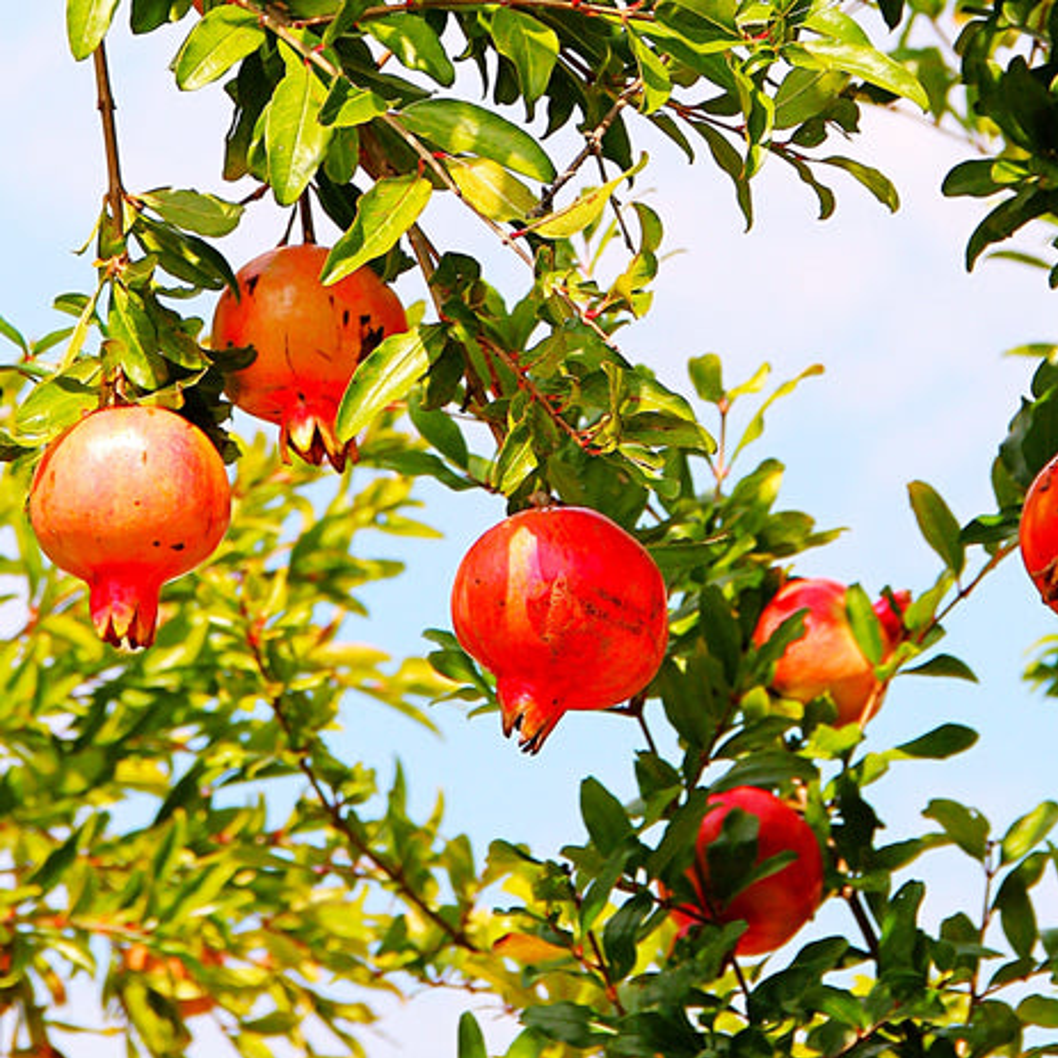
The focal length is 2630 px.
how far apart the green leaf @ (295, 129) and the fruit stem @ (110, 138)
[cm] Answer in JSON.
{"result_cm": 13.9}
What is the maximum extent of the green leaf @ (295, 129)? [cm] Answer in JSON.
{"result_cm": 6.2}
Exceeds 1.3 cm in width: the green leaf @ (295, 129)? Answer in JSON.
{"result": true}
How far should the jaws open to grab the fruit stem @ (110, 138)? [cm] Answer in JSON.
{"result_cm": 0.5}
Before I pick it up, is the ripe pomegranate @ (560, 615) wider than 4.6 cm? Answer in JSON.
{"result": true}
Please tell me the depth of the green leaf @ (295, 129) as seen from the camera. [cm] Answer in JSON.
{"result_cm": 108.8}
